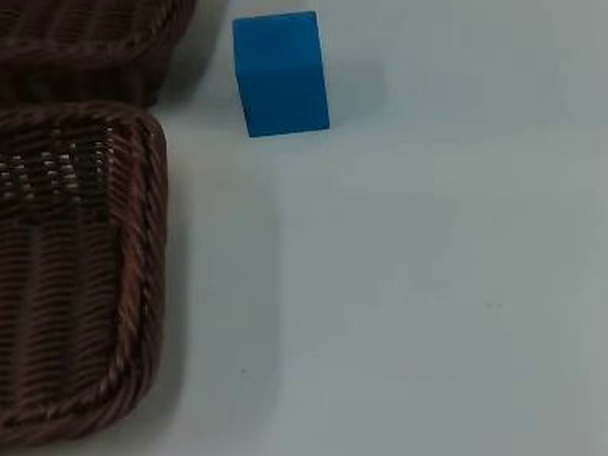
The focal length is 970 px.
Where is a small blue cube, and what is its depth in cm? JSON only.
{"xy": [277, 52], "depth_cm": 54.5}
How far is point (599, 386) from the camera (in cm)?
45.2
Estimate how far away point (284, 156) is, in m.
0.563
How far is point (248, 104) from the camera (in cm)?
55.6
